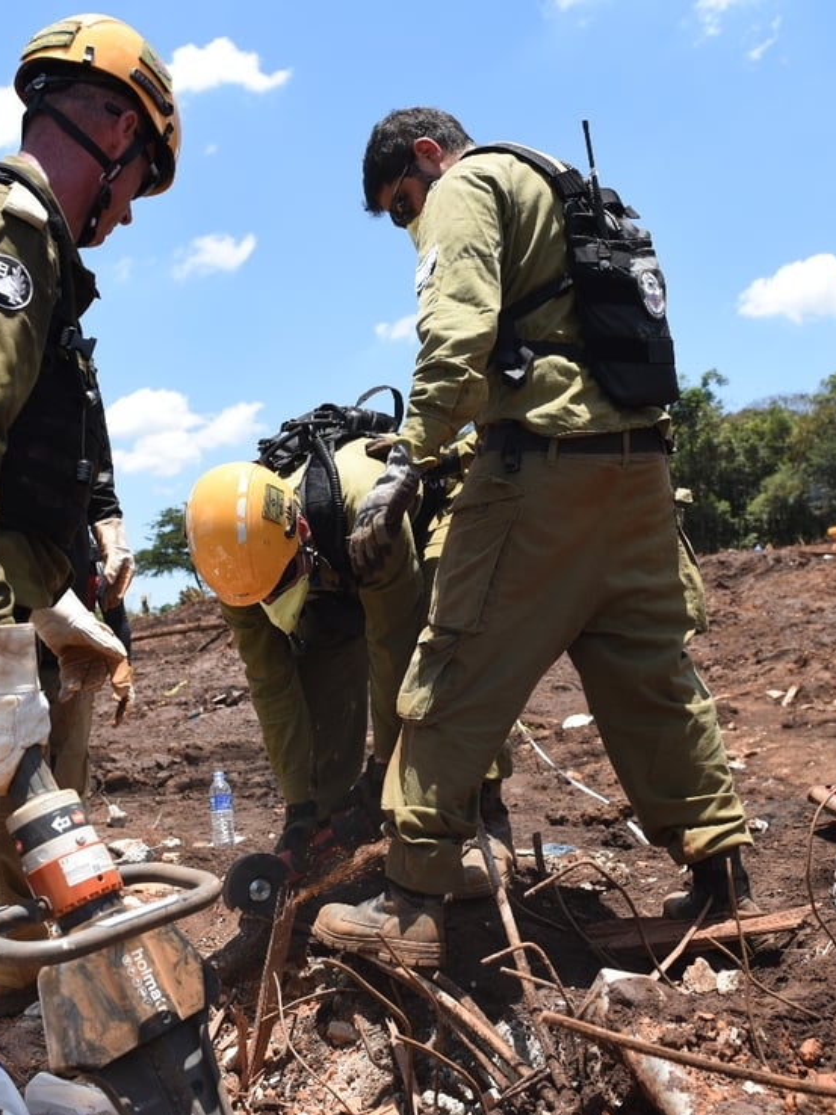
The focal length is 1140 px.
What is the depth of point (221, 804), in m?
4.887
